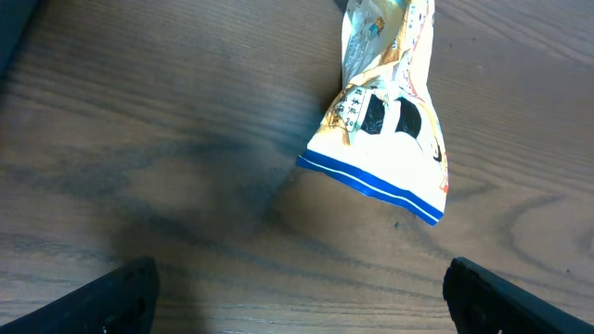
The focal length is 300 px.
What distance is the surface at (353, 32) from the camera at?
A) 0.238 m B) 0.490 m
A
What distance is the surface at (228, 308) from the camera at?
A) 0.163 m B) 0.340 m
A
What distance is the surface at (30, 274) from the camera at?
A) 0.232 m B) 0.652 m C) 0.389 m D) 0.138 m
D
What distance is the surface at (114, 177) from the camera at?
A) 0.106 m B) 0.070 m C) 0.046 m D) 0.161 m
D
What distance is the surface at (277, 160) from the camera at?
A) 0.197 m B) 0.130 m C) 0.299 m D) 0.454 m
A
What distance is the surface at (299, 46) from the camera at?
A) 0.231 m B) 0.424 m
A
